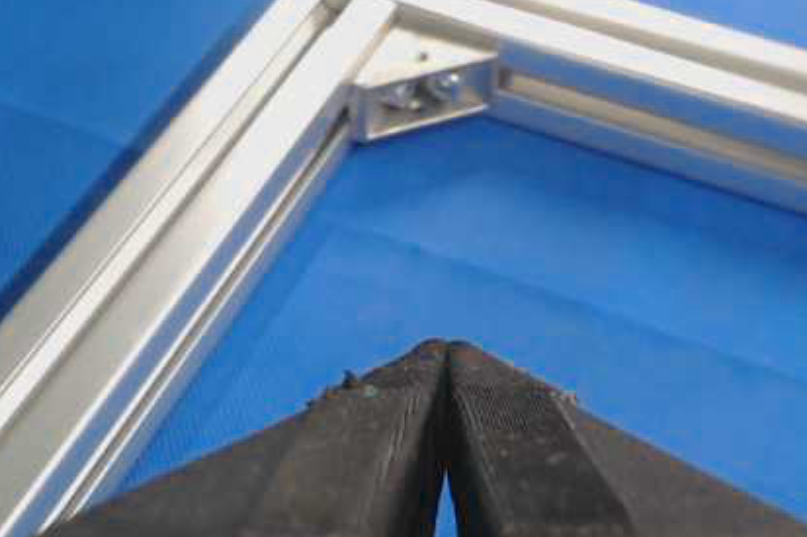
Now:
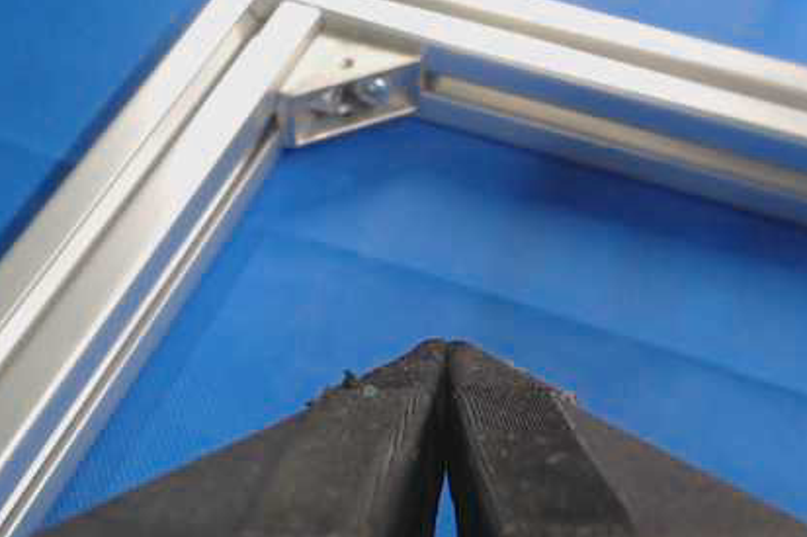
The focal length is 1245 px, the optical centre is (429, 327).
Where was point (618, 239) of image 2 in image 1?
[692, 246]
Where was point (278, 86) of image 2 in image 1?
[352, 78]
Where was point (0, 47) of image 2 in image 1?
[69, 33]
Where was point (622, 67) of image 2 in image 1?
[702, 70]
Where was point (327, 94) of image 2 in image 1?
[400, 88]
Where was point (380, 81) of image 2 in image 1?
[454, 76]
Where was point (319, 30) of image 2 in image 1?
[394, 23]
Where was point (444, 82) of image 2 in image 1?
[519, 81]
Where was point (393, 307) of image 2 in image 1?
[461, 307]
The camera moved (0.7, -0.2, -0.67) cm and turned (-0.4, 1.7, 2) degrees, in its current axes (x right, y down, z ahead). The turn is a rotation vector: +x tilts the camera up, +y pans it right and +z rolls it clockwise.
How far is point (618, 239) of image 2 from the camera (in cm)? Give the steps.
In image 1: (692, 246)
Lens distortion: small
Without the rotation = (692, 246) rotated by (0.4, -1.7, -2) degrees = (651, 229)
Parallax in x = 651 − 618 = 33 px
Pixels from centre = 651 − 429 = 222 px
Depth = (focal length × move right − pixels from centre × move ahead) ÷ parallax = (1245 × 0.7 − 222 × (-0.67)) ÷ 33 = (871.5 − (-148.74)) ÷ 33 = 1020.24 ÷ 33 = 30.9 cm
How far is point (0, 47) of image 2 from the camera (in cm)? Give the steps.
In image 1: (69, 33)
Lens distortion: small
Without the rotation = (69, 33) rotated by (0.4, -1.7, -2) degrees = (18, 35)
Parallax in x = 18 − 0 = 18 px
Pixels from centre = 18 − 429 = -411 px
Depth = (focal length × move right − pixels from centre × move ahead) ÷ parallax = (1245 × 0.7 − (-411) × (-0.67)) ÷ 18 = (871.5 − 275.37) ÷ 18 = 596.13 ÷ 18 = 33.1 cm
